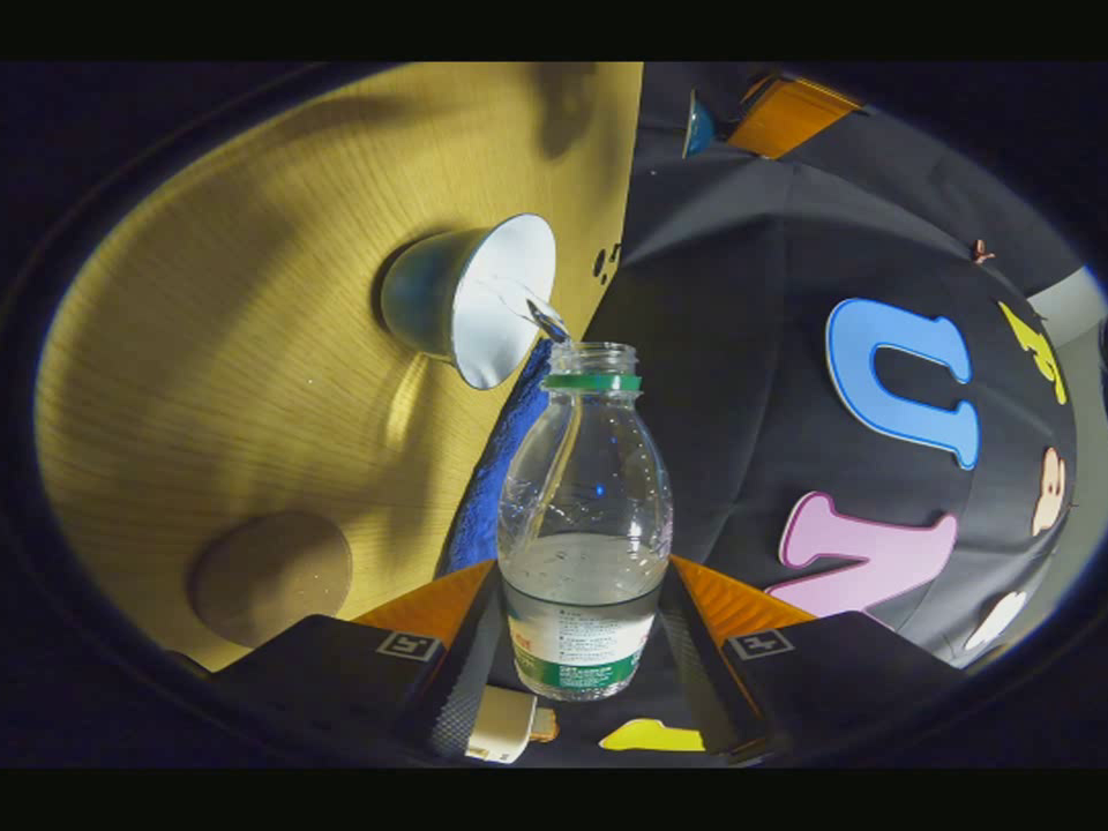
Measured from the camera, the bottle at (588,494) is 4.4 inches away.
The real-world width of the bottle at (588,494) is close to 2.3 inches.
